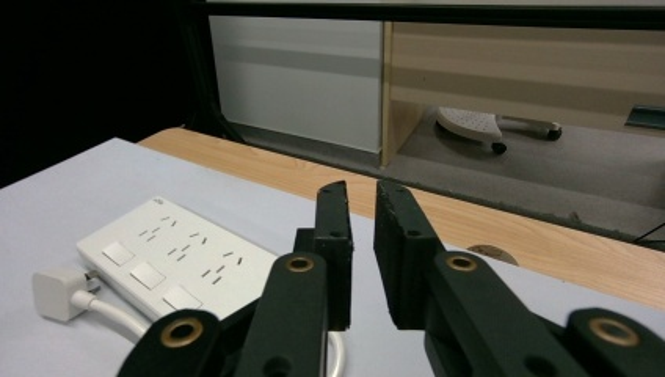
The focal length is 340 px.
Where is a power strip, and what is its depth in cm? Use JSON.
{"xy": [174, 263], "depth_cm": 27.2}
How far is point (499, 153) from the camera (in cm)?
163.7
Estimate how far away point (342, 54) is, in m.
1.374
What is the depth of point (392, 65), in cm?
133.1
